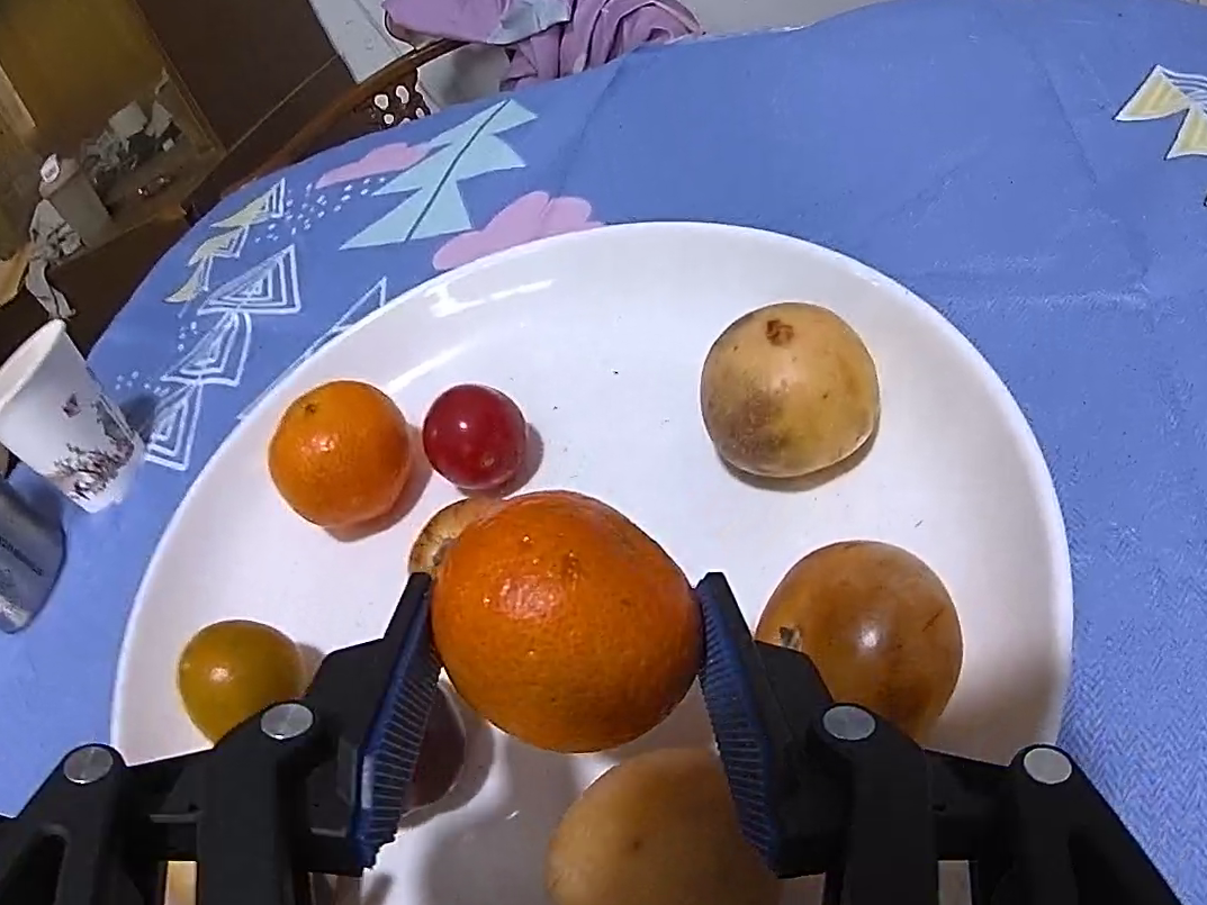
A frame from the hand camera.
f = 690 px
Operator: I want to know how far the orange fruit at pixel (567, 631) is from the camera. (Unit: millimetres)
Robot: 97 mm
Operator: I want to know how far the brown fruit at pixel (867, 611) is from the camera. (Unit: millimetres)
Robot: 104 mm
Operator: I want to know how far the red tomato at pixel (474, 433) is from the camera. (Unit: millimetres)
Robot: 191 mm
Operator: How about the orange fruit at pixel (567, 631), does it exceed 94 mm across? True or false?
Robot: false
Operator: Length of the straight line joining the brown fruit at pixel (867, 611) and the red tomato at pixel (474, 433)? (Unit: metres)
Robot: 0.119 m
